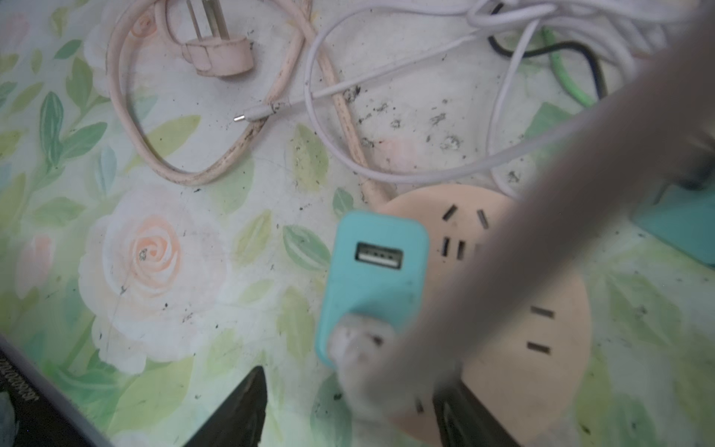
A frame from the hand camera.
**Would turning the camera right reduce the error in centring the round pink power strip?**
yes

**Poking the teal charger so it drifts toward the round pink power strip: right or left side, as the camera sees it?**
left

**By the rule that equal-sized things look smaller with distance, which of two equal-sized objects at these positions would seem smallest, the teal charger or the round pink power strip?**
the round pink power strip

